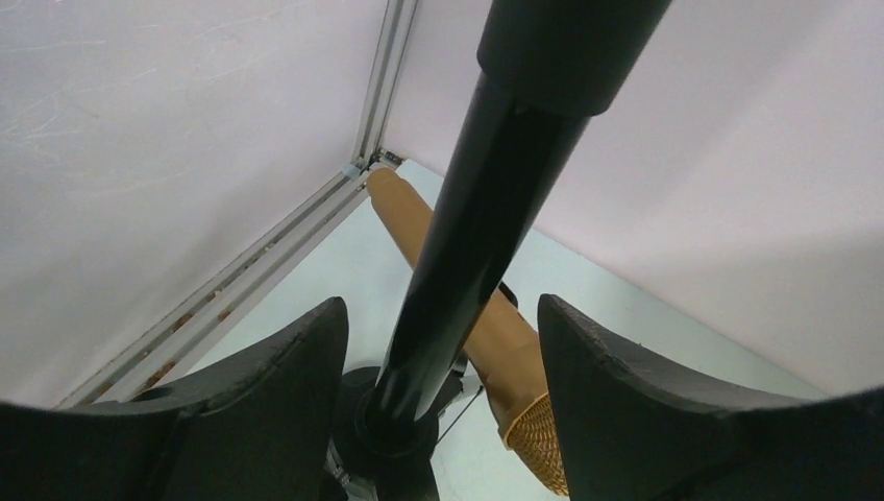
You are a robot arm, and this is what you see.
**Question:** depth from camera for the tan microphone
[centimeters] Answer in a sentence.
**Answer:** Looking through the camera, the tan microphone is about 21.0 centimetres away.

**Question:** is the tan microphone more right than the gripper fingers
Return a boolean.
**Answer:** true

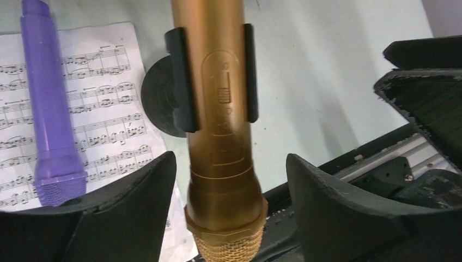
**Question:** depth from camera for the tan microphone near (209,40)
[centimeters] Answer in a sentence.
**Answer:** Looking through the camera, the tan microphone near (209,40) is about 9.9 centimetres away.

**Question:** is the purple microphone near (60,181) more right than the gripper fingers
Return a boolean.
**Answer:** false

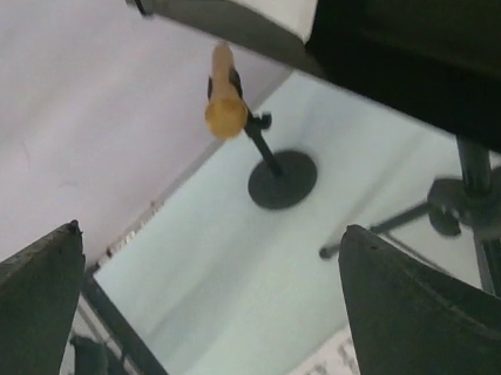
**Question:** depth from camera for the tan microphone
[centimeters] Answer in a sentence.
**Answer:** Looking through the camera, the tan microphone is about 56.7 centimetres away.

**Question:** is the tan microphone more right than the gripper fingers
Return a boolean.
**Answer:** true

